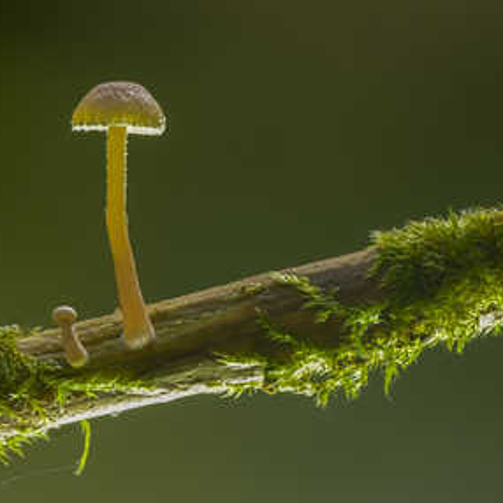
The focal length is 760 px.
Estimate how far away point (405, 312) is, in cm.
8.0
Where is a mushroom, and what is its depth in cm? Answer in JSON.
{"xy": [116, 125], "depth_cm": 7.7}
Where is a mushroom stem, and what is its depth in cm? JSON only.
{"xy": [123, 247], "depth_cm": 8.1}
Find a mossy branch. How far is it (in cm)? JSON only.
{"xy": [393, 301], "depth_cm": 8.0}
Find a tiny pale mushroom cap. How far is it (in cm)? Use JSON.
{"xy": [118, 109], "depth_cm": 7.5}
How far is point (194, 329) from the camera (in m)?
0.081
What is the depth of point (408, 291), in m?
0.080
